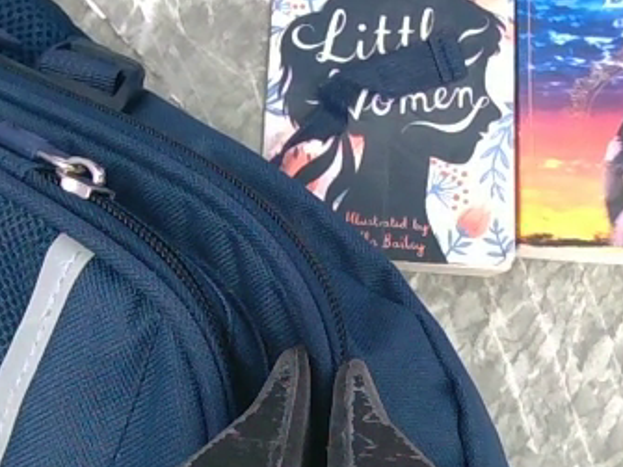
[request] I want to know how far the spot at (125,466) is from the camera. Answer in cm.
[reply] Looking through the camera, the spot at (125,466) is about 15.8 cm away.
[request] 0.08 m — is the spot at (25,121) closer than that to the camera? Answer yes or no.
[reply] No
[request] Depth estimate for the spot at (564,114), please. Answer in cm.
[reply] The range from the camera to the spot at (564,114) is 39.0 cm.
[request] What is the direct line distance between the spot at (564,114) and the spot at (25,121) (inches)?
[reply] Measured point to point, the spot at (564,114) and the spot at (25,121) are 11.6 in apart.
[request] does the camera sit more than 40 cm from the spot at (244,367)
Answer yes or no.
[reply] No
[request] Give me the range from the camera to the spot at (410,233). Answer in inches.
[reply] Relative to the camera, the spot at (410,233) sits at a depth of 14.2 in.
